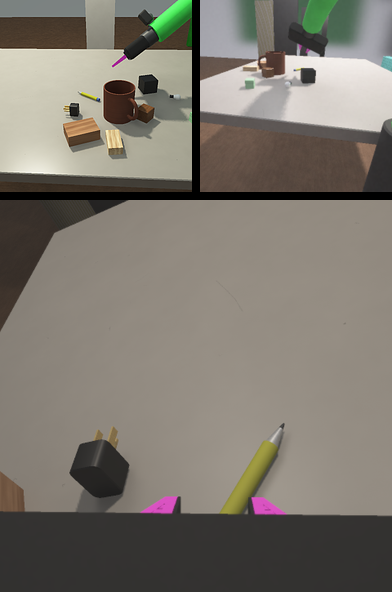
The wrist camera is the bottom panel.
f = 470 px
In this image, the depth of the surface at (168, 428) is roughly 0.35 m.
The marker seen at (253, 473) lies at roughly 0.28 m from the camera.
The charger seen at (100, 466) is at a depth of 0.31 m.
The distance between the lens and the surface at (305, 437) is 0.29 m.
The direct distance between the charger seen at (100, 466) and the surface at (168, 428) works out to 0.06 m.
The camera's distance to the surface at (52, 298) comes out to 0.62 m.
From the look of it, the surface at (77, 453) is 0.32 m from the camera.
